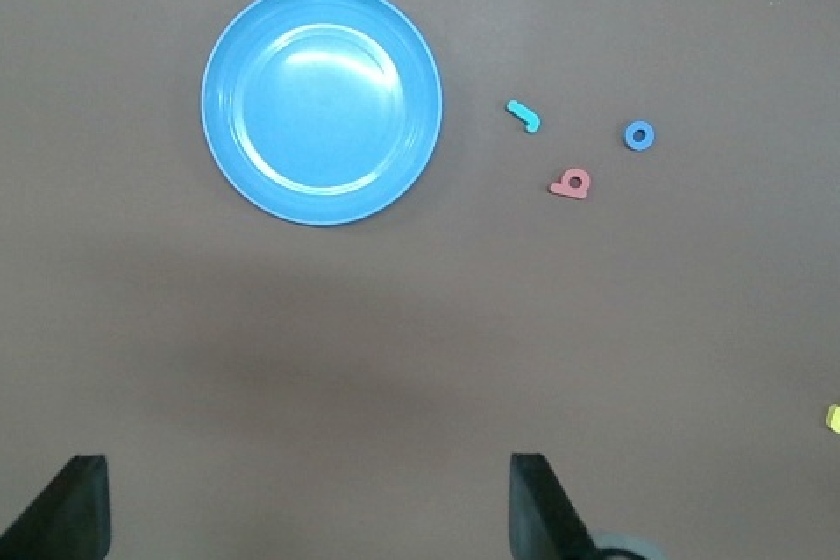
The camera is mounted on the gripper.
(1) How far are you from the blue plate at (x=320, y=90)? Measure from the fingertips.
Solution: approx. 44.0cm
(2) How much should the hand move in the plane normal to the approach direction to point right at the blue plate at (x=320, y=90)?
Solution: 1.9cm left, then 12.7cm up
